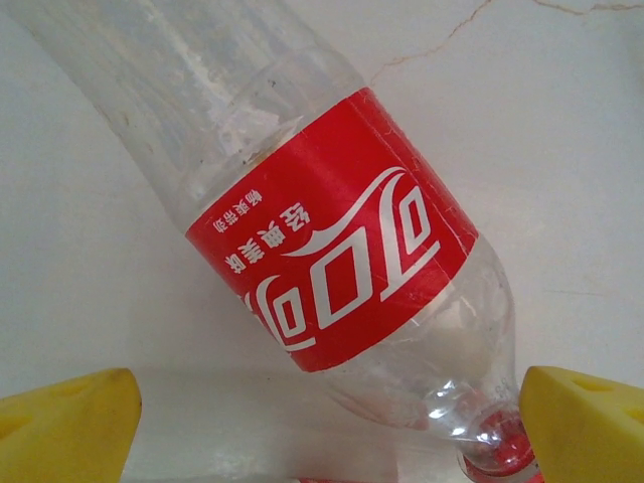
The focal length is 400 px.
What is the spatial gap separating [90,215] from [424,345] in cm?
11.1

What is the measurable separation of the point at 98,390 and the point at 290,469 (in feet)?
0.29

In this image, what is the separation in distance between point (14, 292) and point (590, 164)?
21.7cm

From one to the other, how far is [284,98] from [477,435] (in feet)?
0.34

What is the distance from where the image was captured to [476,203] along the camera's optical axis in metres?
0.15

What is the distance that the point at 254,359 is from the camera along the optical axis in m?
0.14

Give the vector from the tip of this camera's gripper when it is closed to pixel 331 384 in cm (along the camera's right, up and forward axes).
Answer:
(0.1, 0.0, 0.3)

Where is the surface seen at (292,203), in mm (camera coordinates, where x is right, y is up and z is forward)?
(-6, 7, 80)

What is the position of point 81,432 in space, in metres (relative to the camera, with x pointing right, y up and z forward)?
(-0.046, -0.036, 0.074)

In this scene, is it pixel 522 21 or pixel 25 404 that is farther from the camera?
pixel 522 21

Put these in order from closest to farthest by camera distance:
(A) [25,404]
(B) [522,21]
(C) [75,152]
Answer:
(A) [25,404] < (C) [75,152] < (B) [522,21]

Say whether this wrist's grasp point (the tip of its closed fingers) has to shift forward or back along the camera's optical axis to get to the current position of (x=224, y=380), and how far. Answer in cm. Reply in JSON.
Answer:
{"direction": "forward", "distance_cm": 4.3}

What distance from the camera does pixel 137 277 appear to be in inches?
5.17

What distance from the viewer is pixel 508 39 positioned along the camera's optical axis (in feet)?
0.51

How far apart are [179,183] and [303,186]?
2.9 centimetres

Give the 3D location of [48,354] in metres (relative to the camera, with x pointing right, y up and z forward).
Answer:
(-0.089, -0.037, 0.127)

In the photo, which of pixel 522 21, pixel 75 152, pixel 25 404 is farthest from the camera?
pixel 522 21

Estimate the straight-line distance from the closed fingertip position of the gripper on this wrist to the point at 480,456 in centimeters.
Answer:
5.8

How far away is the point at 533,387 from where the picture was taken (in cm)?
8.8

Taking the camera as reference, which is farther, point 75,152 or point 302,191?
point 75,152

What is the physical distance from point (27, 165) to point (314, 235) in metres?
0.10

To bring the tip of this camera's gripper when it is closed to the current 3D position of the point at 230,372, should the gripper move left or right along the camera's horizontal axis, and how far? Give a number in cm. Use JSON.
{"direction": "left", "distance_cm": 3.3}

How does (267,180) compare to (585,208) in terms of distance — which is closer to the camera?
(267,180)

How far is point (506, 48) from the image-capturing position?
154mm

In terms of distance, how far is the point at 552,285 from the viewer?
0.522 ft

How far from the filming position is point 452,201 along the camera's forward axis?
0.10 metres

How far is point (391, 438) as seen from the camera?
0.15 metres
